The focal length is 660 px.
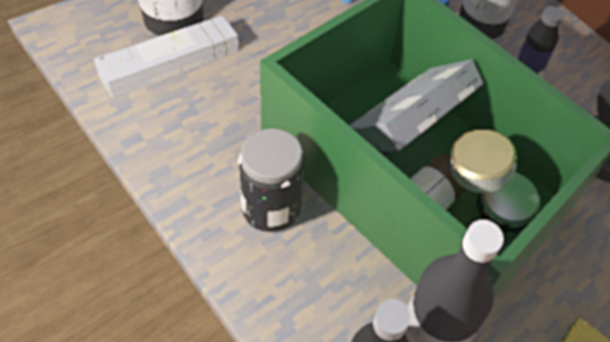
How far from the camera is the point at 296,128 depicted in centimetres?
84.9

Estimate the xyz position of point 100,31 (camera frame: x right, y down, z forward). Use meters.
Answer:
(-0.297, -0.211, 1.059)

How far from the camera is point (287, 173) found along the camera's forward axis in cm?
77.9

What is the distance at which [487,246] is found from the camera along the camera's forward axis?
0.545 m

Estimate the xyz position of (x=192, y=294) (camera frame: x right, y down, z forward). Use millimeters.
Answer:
(-248, 280, 1676)

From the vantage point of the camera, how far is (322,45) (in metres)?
0.868

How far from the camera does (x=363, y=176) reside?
785 mm

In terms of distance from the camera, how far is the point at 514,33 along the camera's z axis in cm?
109.8

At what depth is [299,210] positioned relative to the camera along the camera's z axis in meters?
0.883

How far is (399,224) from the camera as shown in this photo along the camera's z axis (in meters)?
0.787

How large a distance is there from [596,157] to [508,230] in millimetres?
173

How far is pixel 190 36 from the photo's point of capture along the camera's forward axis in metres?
1.011

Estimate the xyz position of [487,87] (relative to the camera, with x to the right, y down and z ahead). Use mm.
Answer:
(254, -115, 897)
